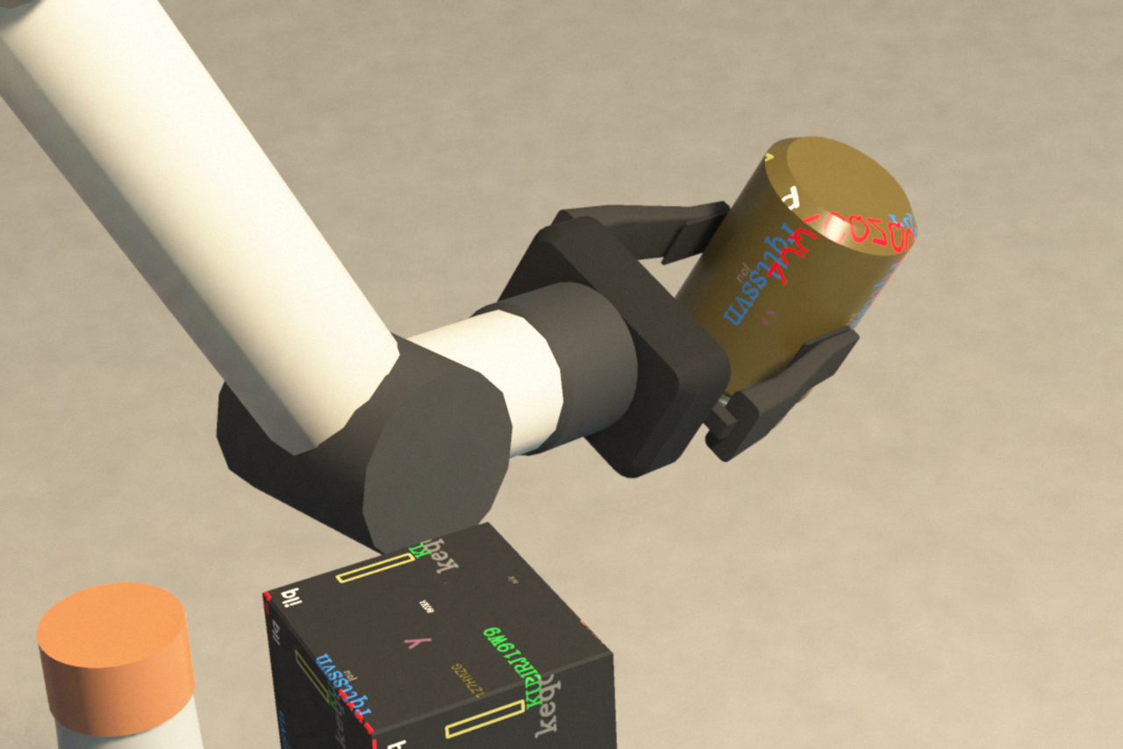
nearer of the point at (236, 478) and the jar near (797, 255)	the jar near (797, 255)
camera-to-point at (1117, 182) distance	9.1 ft
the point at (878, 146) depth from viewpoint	9.5 ft
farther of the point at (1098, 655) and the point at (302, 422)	the point at (1098, 655)
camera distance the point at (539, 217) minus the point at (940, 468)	1.6 ft
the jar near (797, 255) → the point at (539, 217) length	6.0 ft
